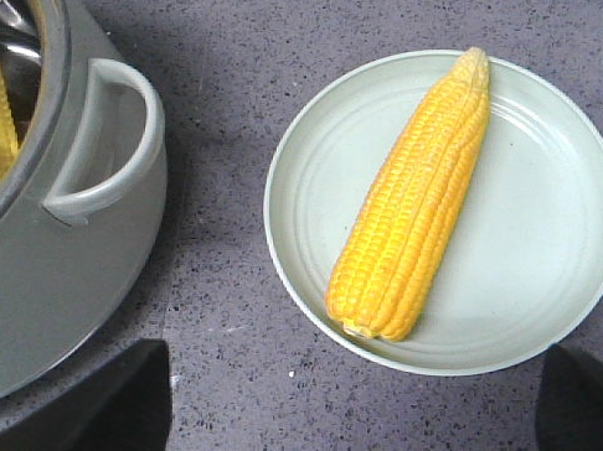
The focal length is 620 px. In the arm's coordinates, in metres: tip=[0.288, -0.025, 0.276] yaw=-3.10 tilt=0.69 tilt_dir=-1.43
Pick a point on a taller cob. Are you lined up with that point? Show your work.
Taller cob: at (384, 270)
Spot straight below the gripper: (382, 424)
Error right in the image ~ 0.001 m
Error up in the image ~ 0.070 m
Image right, in the arm's axes = (cos(yaw), sin(yaw)) = (cos(-3.10), sin(-3.10)) = (-0.999, -0.042)
Image up, in the arm's axes = (-sin(yaw), cos(yaw)) = (0.042, -0.999)
Move = error right * image right + error up * image up = 0.001 * (-0.999, -0.042) + 0.070 * (0.042, -0.999) = (0.002, -0.070) m
Goal = tip + move = (0.288, -0.025) + (0.002, -0.070) = (0.290, -0.095) m
Distance to move = sqrt(0.002**2 + (-0.070)**2) = 0.070 m
Lined up (within 0.02 m)? 0.070 >= 0.02, so no
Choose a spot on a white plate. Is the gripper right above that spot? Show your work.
White plate: at (527, 265)
Spot straight below the gripper: (382, 424)
Error right in the image ~ 0.080 m
Error up in the image ~ 0.086 m
Image right, in the arm's axes = (cos(yaw), sin(yaw)) = (cos(-3.10), sin(-3.10)) = (-0.999, -0.042)
Image up, in the arm's axes = (-sin(yaw), cos(yaw)) = (0.042, -0.999)
Move = error right * image right + error up * image up = 0.080 * (-0.999, -0.042) + 0.086 * (0.042, -0.999) = (-0.076, -0.089) m
Goal = tip + move = (0.288, -0.025) + (-0.076, -0.089) = (0.212, -0.114) m
Distance to move = sqrt((-0.076)**2 + (-0.089)**2) = 0.117 m
Lined up (within 0.02 m)? 0.117 >= 0.02, so no
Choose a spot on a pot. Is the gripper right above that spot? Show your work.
Pot: at (58, 243)
Spot straight below the gripper: (382, 424)
Error right in the image ~ -0.136 m
Error up in the image ~ 0.069 m
Image right, in the arm's axes = (cos(yaw), sin(yaw)) = (cos(-3.10), sin(-3.10)) = (-0.999, -0.042)
Image up, in the arm's axes = (-sin(yaw), cos(yaw)) = (0.042, -0.999)
Move = error right * image right + error up * image up = -0.136 * (-0.999, -0.042) + 0.069 * (0.042, -0.999) = (0.139, -0.063) m
Goal = tip + move = (0.288, -0.025) + (0.139, -0.063) = (0.427, -0.088) m
Distance to move = sqrt(0.139**2 + (-0.063)**2) = 0.153 m
Lined up (within 0.02 m)? 0.153 >= 0.02, so no
